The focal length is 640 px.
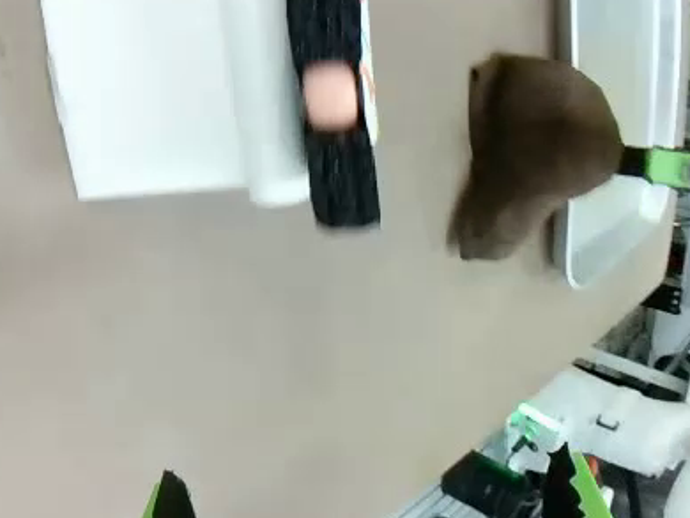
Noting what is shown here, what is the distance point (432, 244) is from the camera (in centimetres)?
48.4

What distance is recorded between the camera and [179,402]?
1.151 ft

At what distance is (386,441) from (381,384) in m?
0.06

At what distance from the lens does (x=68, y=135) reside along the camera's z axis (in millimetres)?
268

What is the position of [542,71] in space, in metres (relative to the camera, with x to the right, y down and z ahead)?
(0.140, -0.136, 0.431)

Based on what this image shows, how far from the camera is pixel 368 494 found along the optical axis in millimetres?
510

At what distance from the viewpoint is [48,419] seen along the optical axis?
0.959 ft

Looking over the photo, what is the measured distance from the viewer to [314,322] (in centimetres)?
41.3

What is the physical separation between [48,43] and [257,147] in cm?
11.0

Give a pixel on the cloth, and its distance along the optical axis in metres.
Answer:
(528, 156), 0.449 metres

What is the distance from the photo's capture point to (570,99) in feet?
1.40

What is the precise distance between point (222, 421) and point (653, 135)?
67.6 cm

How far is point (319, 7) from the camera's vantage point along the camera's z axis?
0.550 ft

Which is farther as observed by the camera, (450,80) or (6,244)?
(450,80)

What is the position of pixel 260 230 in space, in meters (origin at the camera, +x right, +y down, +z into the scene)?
(-0.048, -0.017, 0.364)

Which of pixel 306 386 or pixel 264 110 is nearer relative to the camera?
pixel 264 110

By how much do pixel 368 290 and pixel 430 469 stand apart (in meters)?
0.23

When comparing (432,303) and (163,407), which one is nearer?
(163,407)
